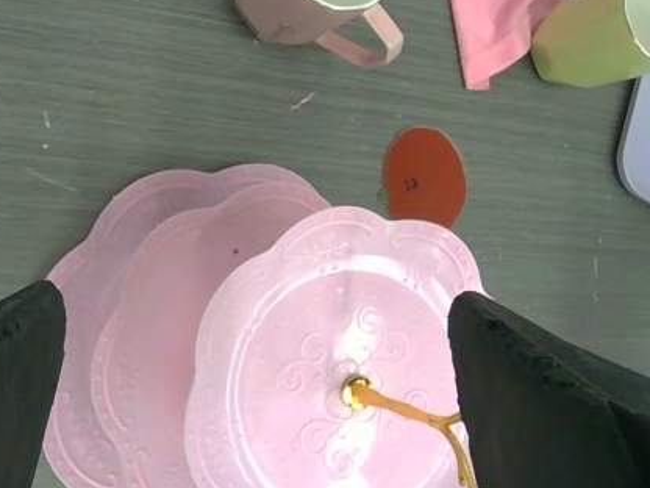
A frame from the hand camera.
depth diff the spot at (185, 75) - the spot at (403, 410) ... 0.215 meters
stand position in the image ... (321, 388)
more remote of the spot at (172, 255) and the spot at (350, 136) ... the spot at (350, 136)
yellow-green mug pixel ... (625, 22)
